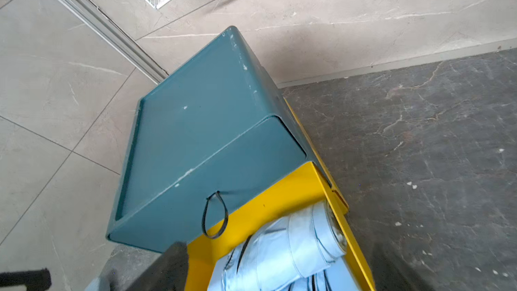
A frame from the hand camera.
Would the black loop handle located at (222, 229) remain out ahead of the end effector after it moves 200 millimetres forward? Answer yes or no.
no
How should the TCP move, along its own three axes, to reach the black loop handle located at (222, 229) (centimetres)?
The gripper should go 5.0 centimetres left, 7.1 centimetres down and 7.0 centimetres forward.
